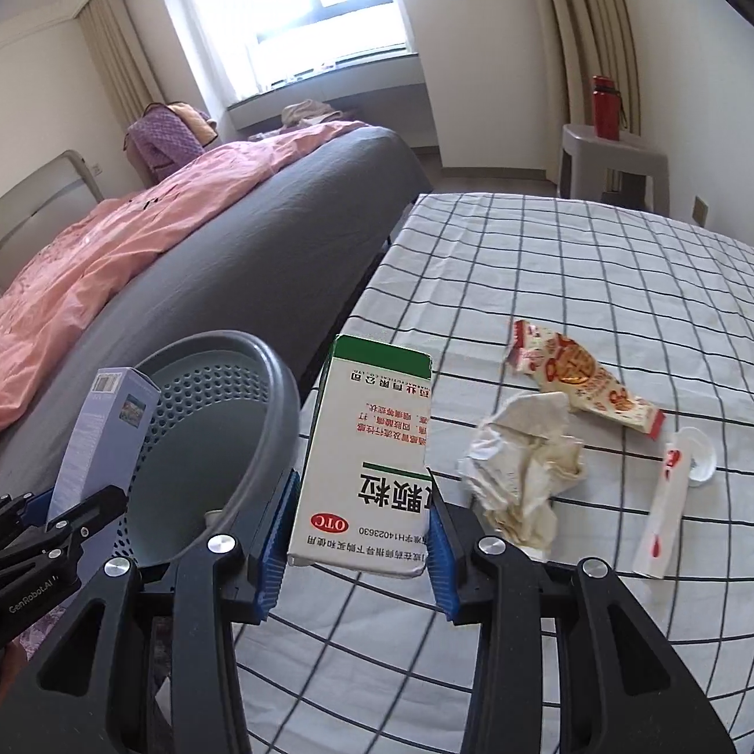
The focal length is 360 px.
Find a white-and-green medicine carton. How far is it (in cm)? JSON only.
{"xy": [363, 506], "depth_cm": 9.5}
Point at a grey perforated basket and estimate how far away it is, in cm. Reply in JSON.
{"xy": [222, 435], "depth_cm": 42.8}
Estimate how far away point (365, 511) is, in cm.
9.4
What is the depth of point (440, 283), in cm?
32.4
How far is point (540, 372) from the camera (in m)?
0.204
